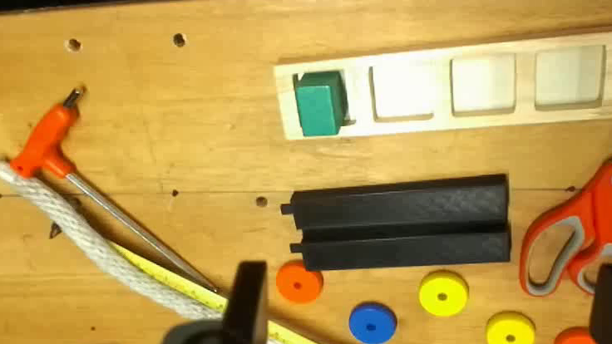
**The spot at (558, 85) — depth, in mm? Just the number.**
381

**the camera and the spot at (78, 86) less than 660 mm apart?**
Yes

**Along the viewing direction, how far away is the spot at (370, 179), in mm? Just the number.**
439

